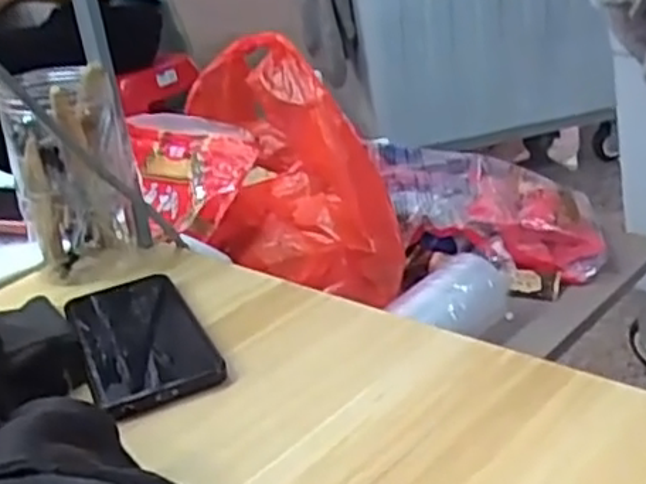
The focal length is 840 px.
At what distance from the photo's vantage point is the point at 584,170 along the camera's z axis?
97.60 inches

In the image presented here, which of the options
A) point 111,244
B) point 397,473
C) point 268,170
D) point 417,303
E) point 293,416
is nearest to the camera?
point 397,473

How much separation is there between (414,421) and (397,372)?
0.147 ft

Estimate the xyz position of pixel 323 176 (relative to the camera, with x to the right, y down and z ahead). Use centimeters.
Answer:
(0.1, -6.5, 83.1)

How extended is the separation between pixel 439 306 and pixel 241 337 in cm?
29.8

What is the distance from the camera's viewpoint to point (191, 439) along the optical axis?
0.441 metres

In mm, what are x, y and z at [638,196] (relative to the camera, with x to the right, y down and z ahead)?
(554, -81, 1487)

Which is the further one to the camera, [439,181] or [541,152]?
[541,152]

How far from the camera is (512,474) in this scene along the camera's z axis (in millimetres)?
398

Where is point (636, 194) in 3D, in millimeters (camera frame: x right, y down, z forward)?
(551, -83, 1486)

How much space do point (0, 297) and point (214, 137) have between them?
0.281m

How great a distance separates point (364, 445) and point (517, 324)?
1.460ft

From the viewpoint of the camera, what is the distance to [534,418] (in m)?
0.431

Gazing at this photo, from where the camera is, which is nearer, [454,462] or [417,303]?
[454,462]

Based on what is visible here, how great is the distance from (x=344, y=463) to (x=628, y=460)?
0.133 metres

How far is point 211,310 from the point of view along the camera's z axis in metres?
0.569

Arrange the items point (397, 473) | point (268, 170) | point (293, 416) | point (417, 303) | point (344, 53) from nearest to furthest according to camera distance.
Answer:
1. point (397, 473)
2. point (293, 416)
3. point (417, 303)
4. point (268, 170)
5. point (344, 53)

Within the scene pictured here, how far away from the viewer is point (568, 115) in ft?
7.738

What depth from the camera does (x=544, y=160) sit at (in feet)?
8.922

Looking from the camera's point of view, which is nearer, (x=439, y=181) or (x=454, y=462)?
(x=454, y=462)

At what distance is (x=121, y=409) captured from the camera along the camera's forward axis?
475 mm

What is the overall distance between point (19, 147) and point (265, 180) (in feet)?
1.012

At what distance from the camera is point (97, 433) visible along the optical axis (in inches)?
15.77
